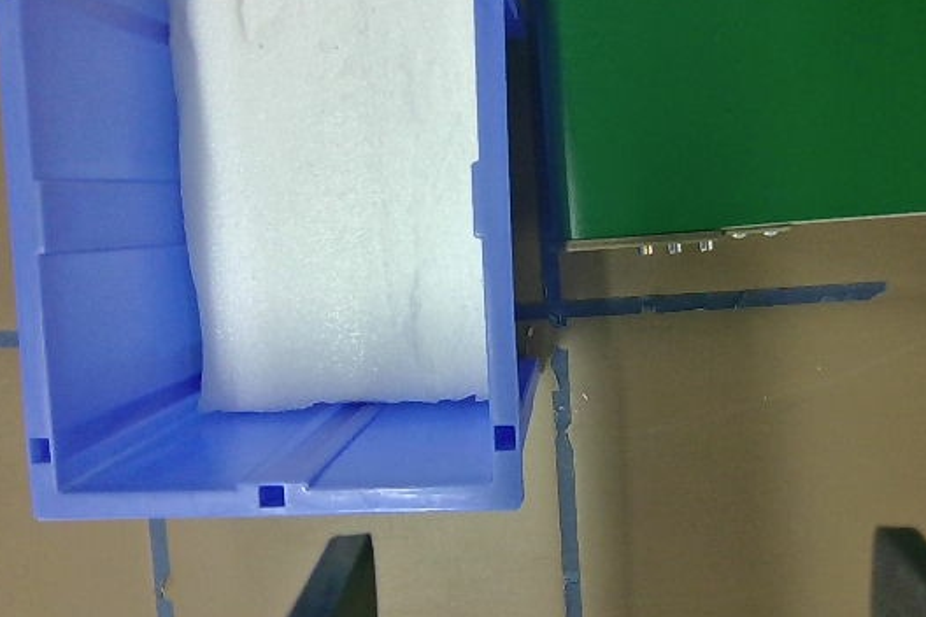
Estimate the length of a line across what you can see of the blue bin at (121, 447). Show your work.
Actual span ≈ 21.5 cm
Edge pixels: (10, 188), (507, 159)
Span in the image = √((507 - 10)² + (188 - 159)²) = 498 px
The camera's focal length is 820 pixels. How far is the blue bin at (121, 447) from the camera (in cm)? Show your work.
Distance = focal length · actual span / span in the image = 820 · 21.5 / 498 = 35.4 cm
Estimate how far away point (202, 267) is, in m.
0.45
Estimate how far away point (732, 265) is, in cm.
45.8
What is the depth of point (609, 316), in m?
0.47
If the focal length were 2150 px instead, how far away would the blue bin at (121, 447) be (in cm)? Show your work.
Distance = focal length · actual span / span in the image = 2150 · 21.5 / 498 = 92.8 cm
